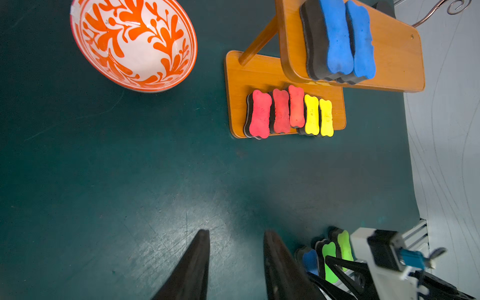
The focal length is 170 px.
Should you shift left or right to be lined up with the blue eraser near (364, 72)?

Right.

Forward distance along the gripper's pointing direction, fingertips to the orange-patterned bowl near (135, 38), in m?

0.181 m or so.

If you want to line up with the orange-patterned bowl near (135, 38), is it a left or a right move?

For the orange-patterned bowl near (135, 38), it's left.

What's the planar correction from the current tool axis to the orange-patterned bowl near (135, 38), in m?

Move 0.126 m left and 0.105 m up.

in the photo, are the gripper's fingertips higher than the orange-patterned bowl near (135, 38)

No.

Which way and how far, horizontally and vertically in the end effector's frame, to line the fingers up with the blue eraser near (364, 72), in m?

Shift 0.123 m right and 0.074 m up.

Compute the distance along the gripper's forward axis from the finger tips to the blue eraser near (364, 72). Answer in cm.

Around 11.1 cm forward.

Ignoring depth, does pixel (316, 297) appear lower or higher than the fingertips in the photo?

In the photo, pixel (316, 297) appears lower than the fingertips.

